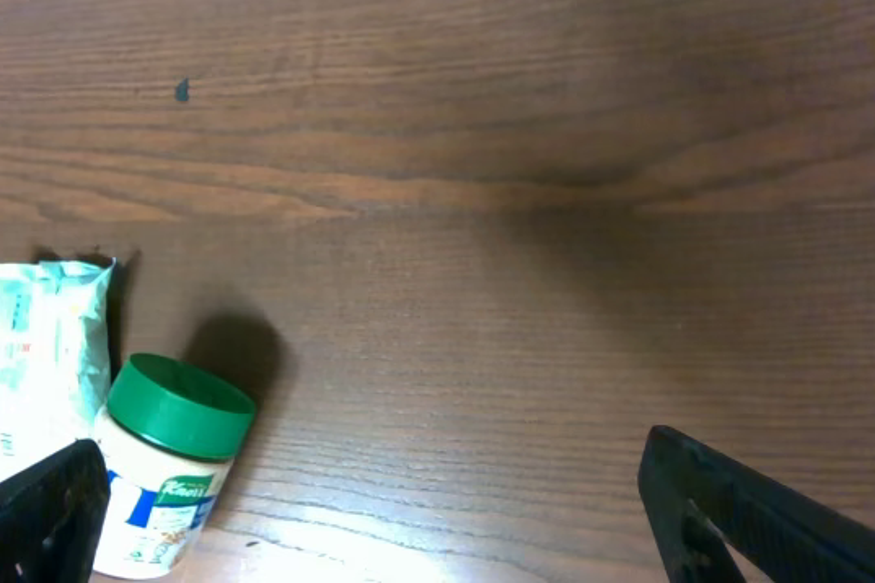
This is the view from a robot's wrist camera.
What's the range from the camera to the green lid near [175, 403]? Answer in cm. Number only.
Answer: 22.5
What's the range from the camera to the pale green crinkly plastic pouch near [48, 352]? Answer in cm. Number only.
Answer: 28.4
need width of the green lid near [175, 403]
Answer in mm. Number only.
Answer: 63
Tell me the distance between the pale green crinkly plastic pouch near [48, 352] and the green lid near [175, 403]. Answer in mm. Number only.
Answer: 109
